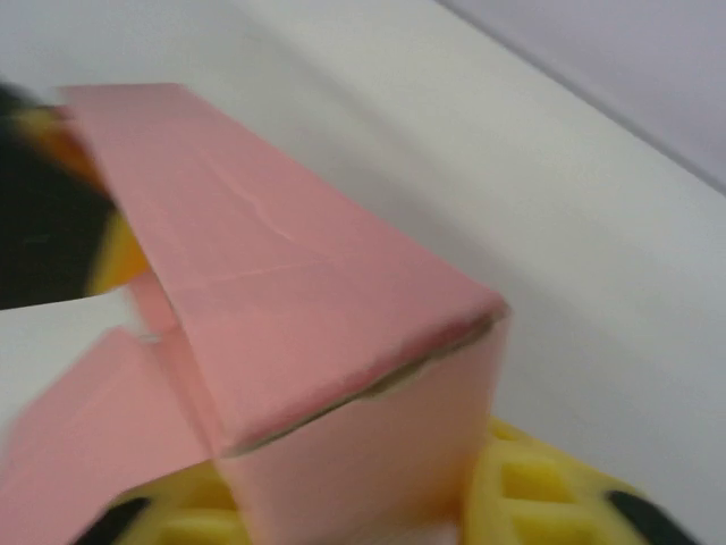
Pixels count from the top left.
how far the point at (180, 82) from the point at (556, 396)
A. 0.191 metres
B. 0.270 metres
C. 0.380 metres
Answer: C
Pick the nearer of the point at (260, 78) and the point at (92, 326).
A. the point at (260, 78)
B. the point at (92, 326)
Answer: B
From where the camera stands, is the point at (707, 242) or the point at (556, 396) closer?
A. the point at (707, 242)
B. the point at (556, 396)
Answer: B
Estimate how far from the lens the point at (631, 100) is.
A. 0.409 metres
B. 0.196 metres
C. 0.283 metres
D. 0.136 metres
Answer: A
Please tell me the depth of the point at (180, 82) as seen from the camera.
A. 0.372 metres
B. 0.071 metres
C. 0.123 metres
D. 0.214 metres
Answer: A
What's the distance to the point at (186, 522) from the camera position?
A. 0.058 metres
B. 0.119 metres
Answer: A
